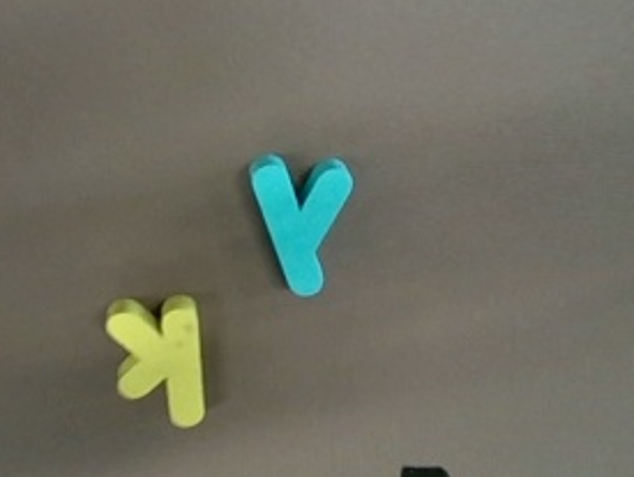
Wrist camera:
<question>What's the additional depth of point (330,413) compared with point (397,70), in metres?</question>
<answer>0.033 metres</answer>
<question>Depth of point (222,316) from the viewer, in metres?</question>
<answer>0.229 metres</answer>
<question>Checking: how far is point (180,330) from my camera right now, in metres?</question>
<answer>0.222 metres</answer>
<question>How far is point (402,256) to point (180,330), in metres?</question>
<answer>0.058 metres</answer>
<question>What depth would a depth sensor at the camera report for point (125,146), in metres?</question>
<answer>0.207 metres</answer>
<question>Range to point (402,256), in metres?</question>
<answer>0.231 metres</answer>
